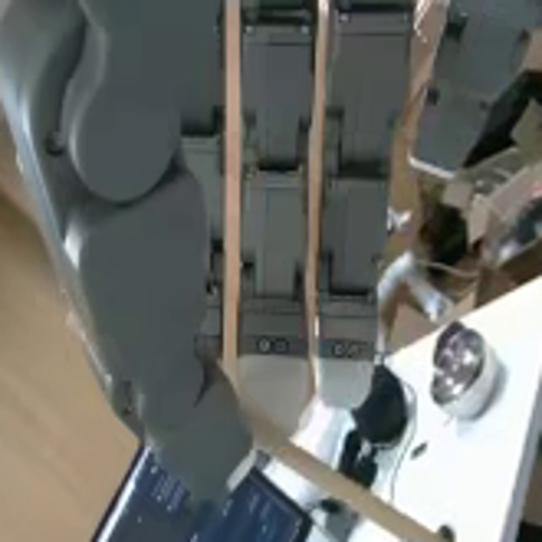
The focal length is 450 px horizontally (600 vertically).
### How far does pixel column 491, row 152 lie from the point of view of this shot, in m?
Maybe 2.412 m.

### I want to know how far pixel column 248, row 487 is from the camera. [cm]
Estimated at 82.5 cm.

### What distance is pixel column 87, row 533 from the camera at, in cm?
Estimated at 226.0 cm.

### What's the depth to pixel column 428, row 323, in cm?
It's 223.5 cm away.

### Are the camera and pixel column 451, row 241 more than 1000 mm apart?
yes

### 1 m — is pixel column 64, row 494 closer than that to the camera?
no

